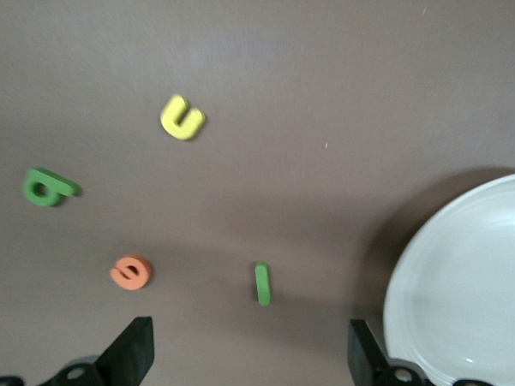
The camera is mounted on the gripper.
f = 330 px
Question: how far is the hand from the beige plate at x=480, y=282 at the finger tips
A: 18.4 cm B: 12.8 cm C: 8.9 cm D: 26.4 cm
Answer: A

